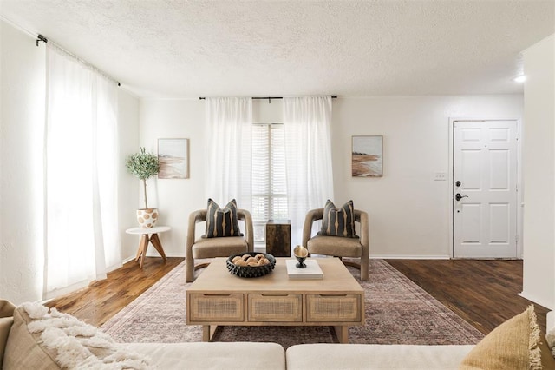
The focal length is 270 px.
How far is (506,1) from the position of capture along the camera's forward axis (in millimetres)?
2057

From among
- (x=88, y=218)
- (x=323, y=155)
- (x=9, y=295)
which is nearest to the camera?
(x=9, y=295)

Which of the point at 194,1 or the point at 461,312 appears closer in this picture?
the point at 194,1

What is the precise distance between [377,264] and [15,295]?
4018mm

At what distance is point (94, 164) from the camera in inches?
126

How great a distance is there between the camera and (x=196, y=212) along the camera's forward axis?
3582 millimetres

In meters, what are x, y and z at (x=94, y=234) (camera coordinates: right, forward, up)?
(-2.10, 3.14, -0.57)

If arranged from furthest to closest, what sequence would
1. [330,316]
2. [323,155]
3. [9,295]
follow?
[323,155]
[9,295]
[330,316]

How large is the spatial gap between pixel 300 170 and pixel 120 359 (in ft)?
12.0

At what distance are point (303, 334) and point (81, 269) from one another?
2507 mm

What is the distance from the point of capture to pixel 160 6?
6.90ft

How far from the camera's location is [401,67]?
321cm

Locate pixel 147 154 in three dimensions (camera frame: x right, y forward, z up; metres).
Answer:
(-2.01, 4.23, 0.48)

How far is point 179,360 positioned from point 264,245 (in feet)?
10.9

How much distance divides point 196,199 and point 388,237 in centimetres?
310

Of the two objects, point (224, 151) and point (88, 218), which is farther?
point (224, 151)

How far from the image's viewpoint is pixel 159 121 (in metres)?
4.41

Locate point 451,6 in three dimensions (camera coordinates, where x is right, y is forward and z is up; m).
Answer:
(1.34, 2.11, 1.38)

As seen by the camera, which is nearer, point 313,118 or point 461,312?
point 461,312

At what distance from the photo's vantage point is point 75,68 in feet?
9.79

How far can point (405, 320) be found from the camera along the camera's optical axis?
2281 mm

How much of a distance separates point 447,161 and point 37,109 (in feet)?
17.0

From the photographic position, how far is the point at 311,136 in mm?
4230
